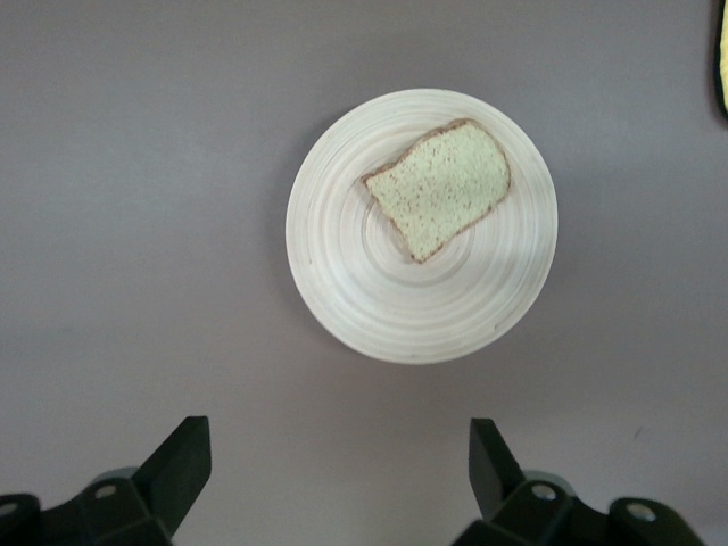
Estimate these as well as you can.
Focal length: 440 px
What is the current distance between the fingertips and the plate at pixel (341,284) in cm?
35.2cm

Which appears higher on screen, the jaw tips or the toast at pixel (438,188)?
The toast at pixel (438,188)

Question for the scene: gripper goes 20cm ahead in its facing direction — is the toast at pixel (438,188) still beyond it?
Yes

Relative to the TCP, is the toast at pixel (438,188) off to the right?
Yes

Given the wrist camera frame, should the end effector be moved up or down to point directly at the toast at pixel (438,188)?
Up

